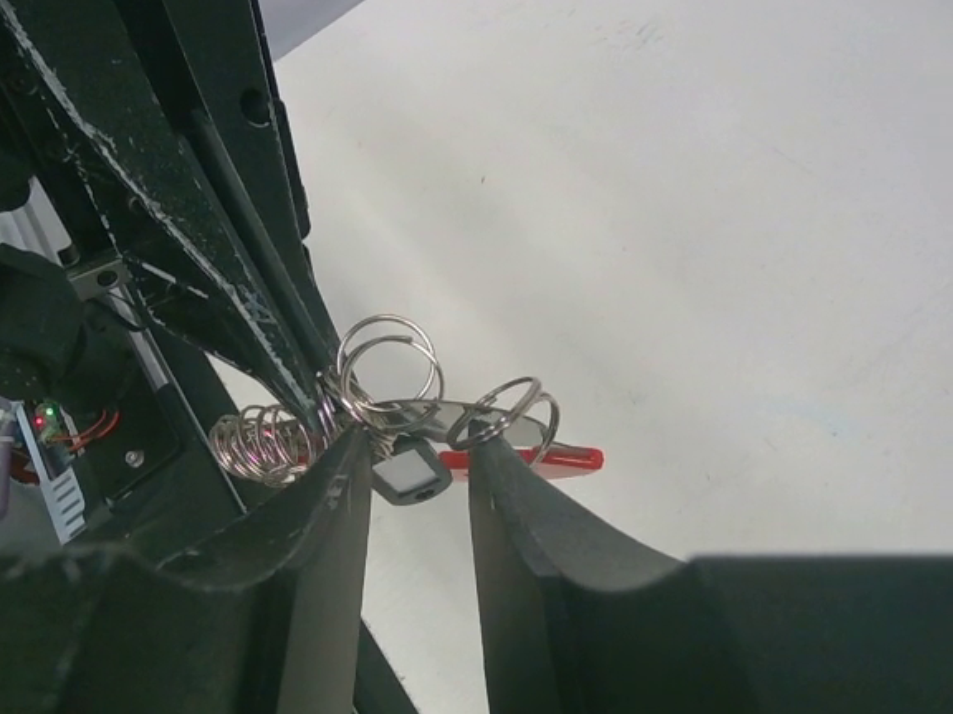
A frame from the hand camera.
How far must the end effector move forward until its tips are level with the grey numbered plate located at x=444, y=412? Reply in plain English. -> 8 millimeters ahead.
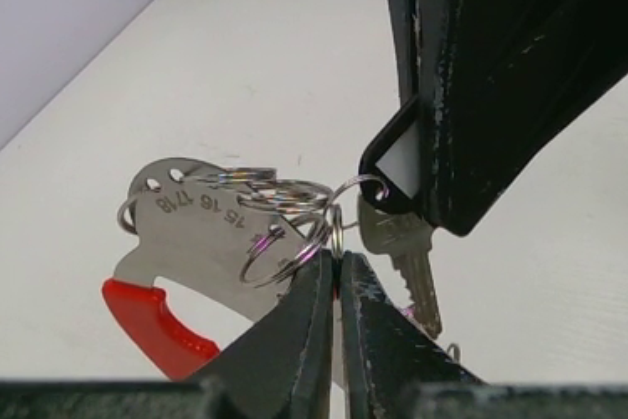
How far must the end effector move forward until its tips are level with the thin key? Reply in plain English. -> 16 millimeters ahead.
